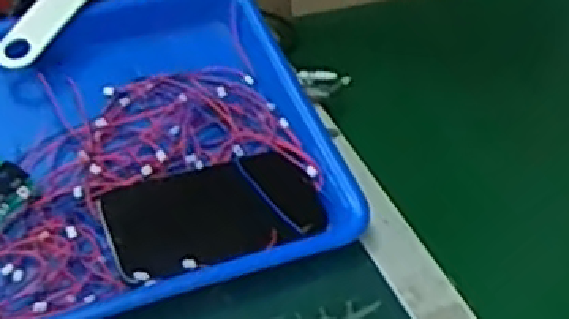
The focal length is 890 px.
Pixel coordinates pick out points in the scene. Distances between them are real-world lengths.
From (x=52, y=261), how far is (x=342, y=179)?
202 millimetres

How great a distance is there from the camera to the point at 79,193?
0.590m

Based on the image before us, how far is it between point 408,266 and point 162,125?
0.198m

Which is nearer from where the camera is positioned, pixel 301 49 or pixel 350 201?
pixel 350 201

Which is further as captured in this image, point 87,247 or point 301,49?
point 301,49

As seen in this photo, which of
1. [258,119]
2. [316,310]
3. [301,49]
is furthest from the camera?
[301,49]

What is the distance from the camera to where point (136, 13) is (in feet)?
2.239

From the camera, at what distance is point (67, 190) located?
588 millimetres

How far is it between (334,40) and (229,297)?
28.2cm

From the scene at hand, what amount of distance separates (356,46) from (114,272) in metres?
0.304

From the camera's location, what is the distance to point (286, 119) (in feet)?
2.124

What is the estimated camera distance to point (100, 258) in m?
0.566

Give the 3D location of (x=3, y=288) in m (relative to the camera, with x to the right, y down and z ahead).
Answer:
(-0.173, 0.079, 0.549)

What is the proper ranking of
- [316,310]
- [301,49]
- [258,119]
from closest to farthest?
[316,310]
[258,119]
[301,49]

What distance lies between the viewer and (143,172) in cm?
60.4

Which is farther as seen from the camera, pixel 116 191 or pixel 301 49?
pixel 301 49

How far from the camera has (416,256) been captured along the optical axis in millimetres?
598

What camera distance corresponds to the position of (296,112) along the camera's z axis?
2.120 ft

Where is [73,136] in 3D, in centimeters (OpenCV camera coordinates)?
(-14.6, -1.6, 61.6)

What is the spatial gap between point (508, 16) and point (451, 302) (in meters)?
0.422

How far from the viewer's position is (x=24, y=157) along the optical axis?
0.606 m

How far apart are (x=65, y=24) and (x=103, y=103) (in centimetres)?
6.5

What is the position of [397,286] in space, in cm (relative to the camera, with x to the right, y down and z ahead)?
(7.3, 8.3, 57.8)
